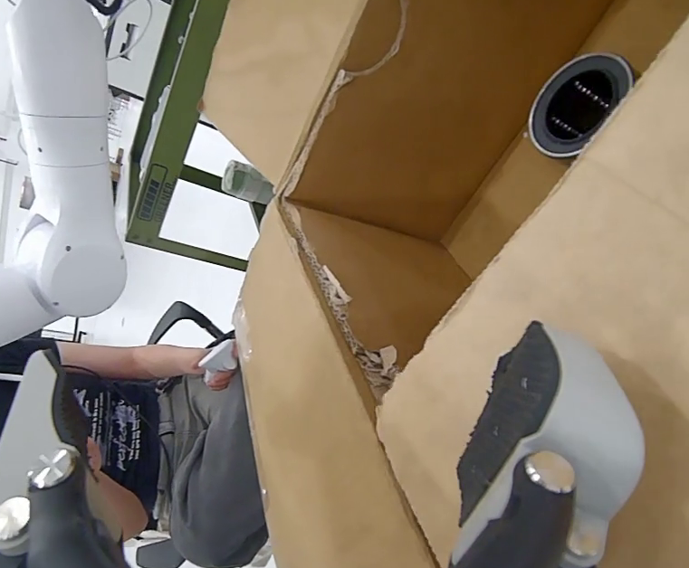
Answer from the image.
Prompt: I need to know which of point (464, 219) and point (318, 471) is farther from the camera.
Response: point (464, 219)

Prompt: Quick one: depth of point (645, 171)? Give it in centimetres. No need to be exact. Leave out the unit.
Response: 10

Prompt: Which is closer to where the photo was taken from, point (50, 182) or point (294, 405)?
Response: point (294, 405)

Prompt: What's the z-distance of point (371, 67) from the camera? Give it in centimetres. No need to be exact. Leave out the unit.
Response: 27

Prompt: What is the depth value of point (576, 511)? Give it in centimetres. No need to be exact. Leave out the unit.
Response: 8

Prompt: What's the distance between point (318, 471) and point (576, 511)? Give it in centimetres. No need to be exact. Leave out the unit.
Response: 15

